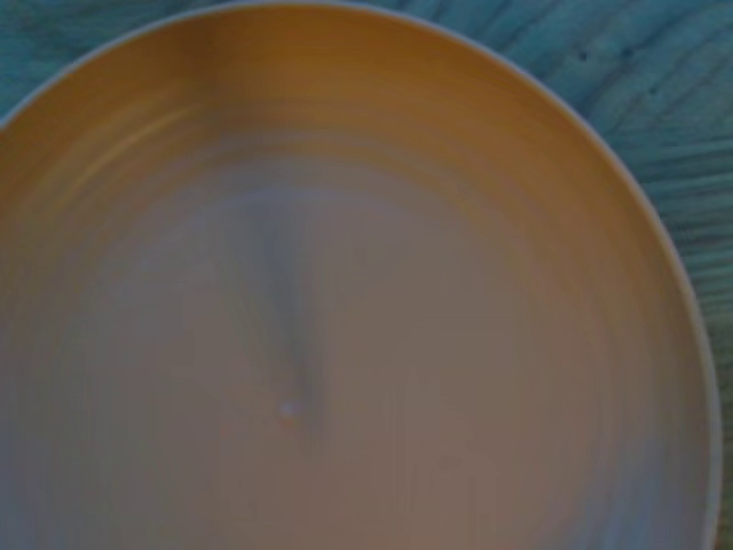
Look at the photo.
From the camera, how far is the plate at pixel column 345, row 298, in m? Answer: About 0.196 m
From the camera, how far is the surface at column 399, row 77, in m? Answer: About 0.190 m
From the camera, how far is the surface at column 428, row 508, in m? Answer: About 0.189 m
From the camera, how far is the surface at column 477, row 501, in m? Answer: About 0.187 m
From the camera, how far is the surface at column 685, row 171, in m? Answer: About 0.195 m
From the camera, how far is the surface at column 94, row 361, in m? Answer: About 0.202 m
